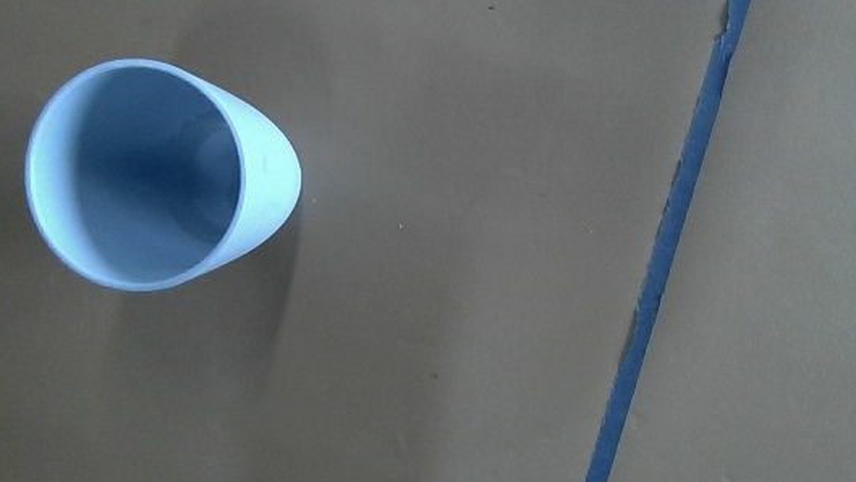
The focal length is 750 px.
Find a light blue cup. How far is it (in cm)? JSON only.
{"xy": [161, 175], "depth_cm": 33.3}
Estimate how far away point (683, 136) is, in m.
0.347
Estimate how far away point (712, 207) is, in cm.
34.7
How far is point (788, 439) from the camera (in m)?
0.349
